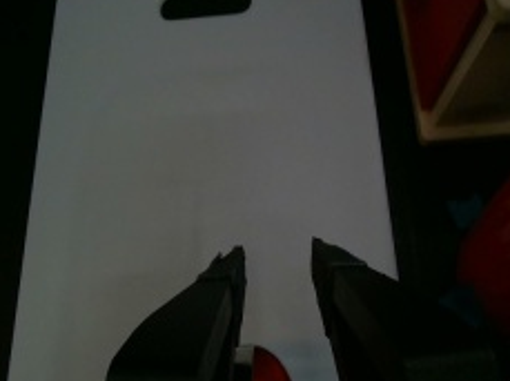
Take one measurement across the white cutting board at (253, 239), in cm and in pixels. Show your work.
Real span ~ 26.2 cm
Edge pixels: (32, 211), (392, 258)
Span in the image = sqrt((392 - 32)**2 + (258 - 211)**2) = 363 px
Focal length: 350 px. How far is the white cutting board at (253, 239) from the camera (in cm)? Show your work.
Distance = focal length * real span / span in the image = 350 * 26.2 / 363 = 25.3 cm
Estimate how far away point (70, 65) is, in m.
0.290
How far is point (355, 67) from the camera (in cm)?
27.6
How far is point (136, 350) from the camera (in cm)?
7.6
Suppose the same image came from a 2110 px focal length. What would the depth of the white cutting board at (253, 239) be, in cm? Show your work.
Distance = focal length * real span / span in the image = 2110 * 26.2 / 363 = 152.3 cm
